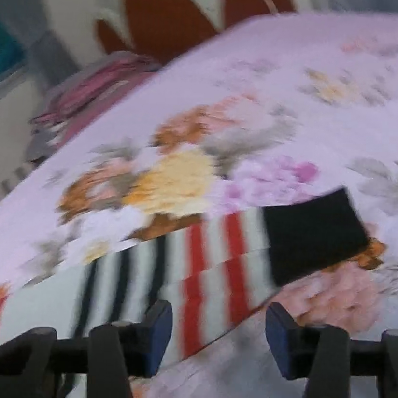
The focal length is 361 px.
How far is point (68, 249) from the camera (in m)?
0.397
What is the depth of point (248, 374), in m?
0.213
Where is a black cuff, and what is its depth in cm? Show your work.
Pixel: (314, 235)
Edge pixels: (268, 249), (356, 213)
Apparent span = √((356 − 268)² + (249 − 213)²) = 95 px
Physical span ≈ 7.5 cm
Depth = focal length × physical span ÷ apparent span = 361 × 7.5 ÷ 95 = 28.5 cm
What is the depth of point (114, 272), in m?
0.331
